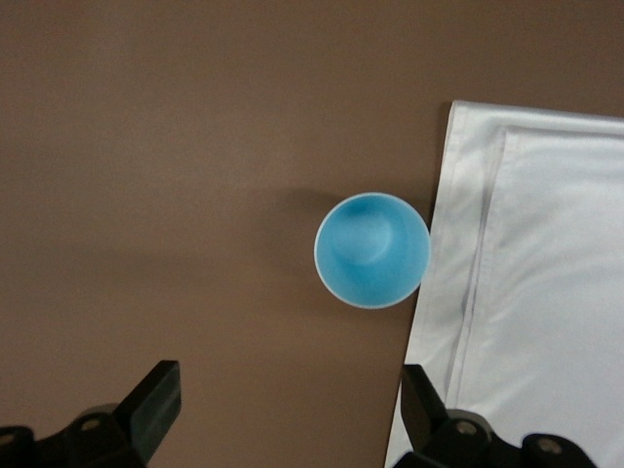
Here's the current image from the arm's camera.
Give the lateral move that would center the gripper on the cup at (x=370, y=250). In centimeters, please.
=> In the left-right direction, the cup at (x=370, y=250) is displaced from the claw by 5.9 centimeters right.
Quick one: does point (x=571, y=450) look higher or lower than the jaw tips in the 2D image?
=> In the 2D image, point (x=571, y=450) appears lower than the jaw tips.
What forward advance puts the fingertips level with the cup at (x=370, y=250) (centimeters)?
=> Counting only the direction the gripper points, the cup at (x=370, y=250) is ahead of the jaw tips by 16.9 centimeters.
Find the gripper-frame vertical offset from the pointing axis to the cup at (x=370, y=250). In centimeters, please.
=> The vertical component of the cup at (x=370, y=250)'s offset from the gripper axis, in the wrist image, is 3.7 centimeters up.
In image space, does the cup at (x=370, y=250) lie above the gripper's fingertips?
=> Yes.
